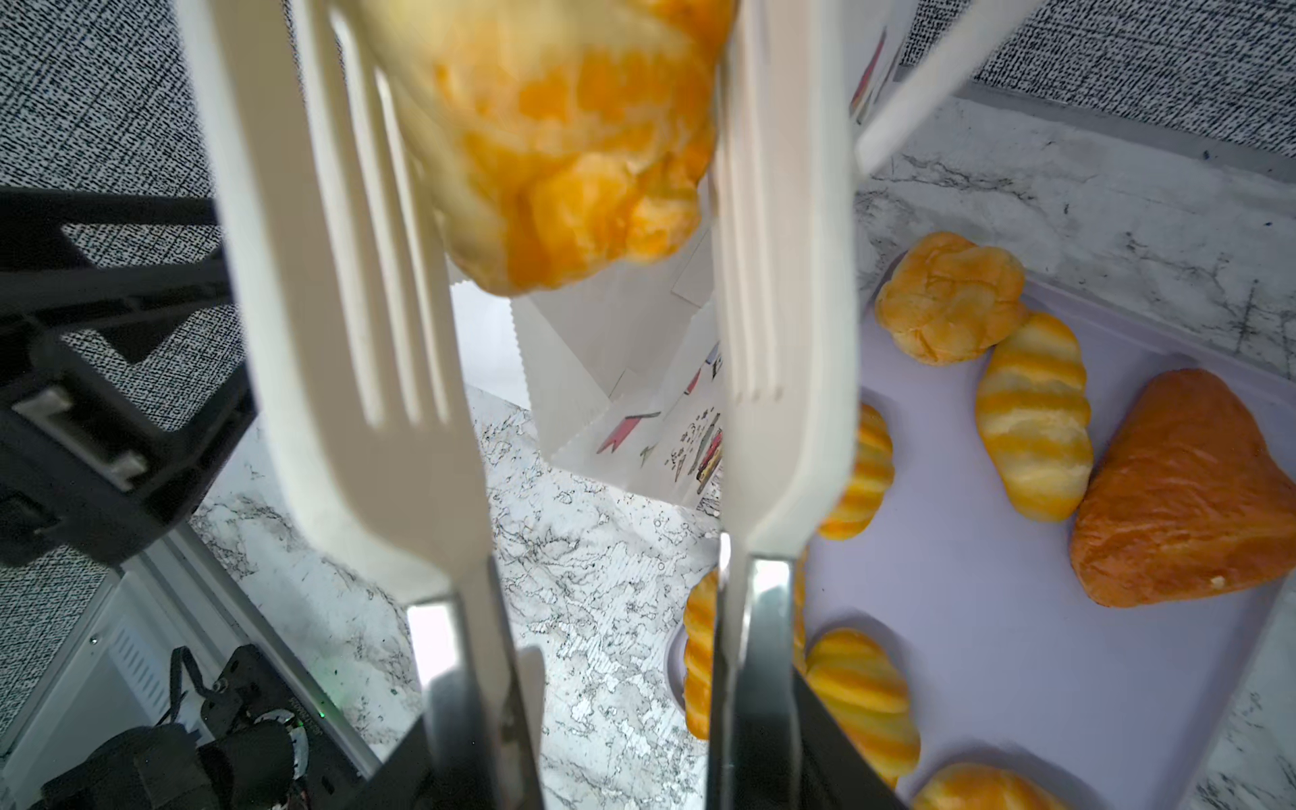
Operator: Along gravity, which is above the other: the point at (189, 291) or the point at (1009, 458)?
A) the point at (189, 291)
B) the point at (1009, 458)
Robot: A)
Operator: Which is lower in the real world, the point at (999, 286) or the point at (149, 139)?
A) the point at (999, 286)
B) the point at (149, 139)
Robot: A)
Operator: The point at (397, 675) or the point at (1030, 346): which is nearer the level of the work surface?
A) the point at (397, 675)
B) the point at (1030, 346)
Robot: A)
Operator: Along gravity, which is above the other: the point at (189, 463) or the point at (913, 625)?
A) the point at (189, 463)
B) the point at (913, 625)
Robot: A)
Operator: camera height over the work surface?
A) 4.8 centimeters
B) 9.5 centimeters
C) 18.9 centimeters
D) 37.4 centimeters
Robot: D)
